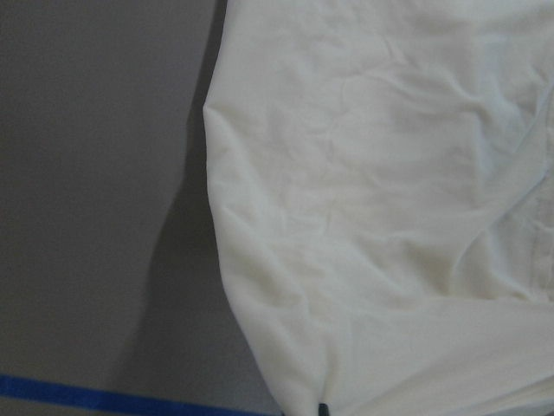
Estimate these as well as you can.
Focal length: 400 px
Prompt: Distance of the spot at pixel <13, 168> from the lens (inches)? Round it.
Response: 9 inches

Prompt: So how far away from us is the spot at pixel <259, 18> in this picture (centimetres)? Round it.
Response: 26 centimetres

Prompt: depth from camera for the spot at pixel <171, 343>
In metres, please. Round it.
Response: 0.24 metres

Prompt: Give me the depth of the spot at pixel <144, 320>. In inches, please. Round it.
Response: 9 inches

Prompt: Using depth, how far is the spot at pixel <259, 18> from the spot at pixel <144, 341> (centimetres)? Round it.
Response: 22 centimetres

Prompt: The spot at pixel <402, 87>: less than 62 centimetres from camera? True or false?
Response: true

